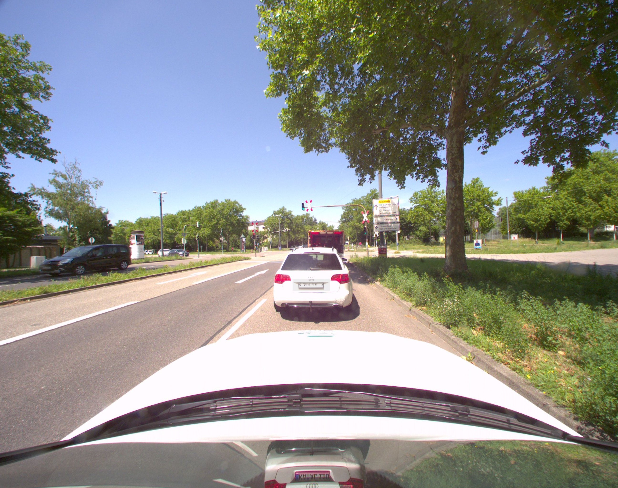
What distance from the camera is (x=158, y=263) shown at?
21.8m

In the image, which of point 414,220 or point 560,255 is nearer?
point 560,255

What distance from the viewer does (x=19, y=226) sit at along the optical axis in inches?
865

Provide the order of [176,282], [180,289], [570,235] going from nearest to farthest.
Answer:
[180,289] < [176,282] < [570,235]

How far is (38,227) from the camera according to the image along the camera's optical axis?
23.5m

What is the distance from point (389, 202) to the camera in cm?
1823

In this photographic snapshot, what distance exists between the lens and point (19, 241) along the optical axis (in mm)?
23493

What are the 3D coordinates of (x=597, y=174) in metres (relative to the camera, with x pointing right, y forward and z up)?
(50.61, 41.15, 11.98)

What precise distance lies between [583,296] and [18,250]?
123ft

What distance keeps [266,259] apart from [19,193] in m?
17.1

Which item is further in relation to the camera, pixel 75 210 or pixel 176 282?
pixel 75 210

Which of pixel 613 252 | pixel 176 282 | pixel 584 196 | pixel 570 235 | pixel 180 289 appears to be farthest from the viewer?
pixel 570 235

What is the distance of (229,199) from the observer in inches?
2839

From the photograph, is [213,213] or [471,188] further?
[213,213]

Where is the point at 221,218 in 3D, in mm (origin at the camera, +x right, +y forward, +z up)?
(-26236, 66285, 6716)

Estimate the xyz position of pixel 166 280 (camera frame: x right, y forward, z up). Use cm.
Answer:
(-672, 1055, -170)

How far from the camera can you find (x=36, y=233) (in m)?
22.5

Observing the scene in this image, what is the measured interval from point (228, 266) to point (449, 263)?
1416 cm

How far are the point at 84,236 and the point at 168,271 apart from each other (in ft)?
102

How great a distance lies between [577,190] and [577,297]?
57.2 metres

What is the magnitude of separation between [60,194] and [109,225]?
8.25 metres

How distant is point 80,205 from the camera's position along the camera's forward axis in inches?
1169

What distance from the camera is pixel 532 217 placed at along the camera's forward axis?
123 ft
